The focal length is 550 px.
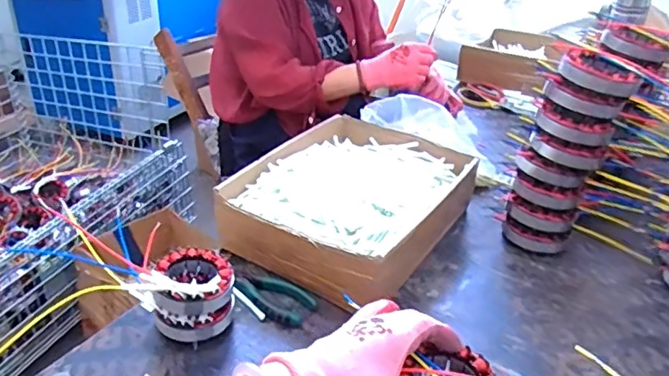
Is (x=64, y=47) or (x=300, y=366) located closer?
(x=300, y=366)

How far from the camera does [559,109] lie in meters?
0.69

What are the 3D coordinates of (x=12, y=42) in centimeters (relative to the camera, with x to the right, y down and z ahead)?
(-94.3, -42.4, 151.6)

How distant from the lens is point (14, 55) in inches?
60.83

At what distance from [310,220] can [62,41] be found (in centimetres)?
112.3

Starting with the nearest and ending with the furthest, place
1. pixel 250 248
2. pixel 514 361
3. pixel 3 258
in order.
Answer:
pixel 514 361
pixel 250 248
pixel 3 258

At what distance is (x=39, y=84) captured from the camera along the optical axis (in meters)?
1.50

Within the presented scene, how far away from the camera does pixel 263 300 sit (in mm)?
641

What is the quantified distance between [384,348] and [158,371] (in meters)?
0.25

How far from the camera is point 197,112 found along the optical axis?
51.93 inches

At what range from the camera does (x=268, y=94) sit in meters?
1.07

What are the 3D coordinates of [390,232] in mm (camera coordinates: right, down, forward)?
(65, 52, 676)

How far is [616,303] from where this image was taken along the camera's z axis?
0.69 metres

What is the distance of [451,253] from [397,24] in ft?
4.73

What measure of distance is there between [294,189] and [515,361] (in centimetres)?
31.5

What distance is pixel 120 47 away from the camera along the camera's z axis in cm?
155.9

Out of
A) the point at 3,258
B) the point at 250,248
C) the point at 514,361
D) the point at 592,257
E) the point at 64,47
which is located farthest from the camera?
the point at 64,47

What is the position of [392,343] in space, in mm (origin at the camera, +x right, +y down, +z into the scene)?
(45, 125, 462)

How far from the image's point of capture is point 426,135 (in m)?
0.88

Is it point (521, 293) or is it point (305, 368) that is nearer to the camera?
point (305, 368)

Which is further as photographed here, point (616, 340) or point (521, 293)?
point (521, 293)

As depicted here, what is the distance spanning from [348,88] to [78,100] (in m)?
0.87

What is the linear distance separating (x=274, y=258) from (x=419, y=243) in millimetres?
177
